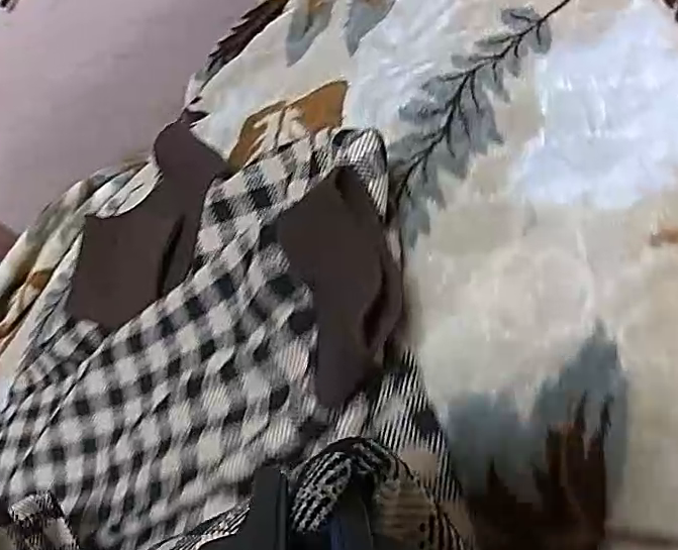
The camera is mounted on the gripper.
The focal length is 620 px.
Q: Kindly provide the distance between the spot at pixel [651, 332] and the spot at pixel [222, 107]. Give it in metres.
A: Approximately 0.400 meters.
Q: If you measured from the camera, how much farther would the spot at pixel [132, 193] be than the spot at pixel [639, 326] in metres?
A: Around 0.347 meters deeper.
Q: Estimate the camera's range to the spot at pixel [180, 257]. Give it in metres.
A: 0.389 meters or so.
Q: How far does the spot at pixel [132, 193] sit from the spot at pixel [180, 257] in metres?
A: Estimated: 0.190 meters.
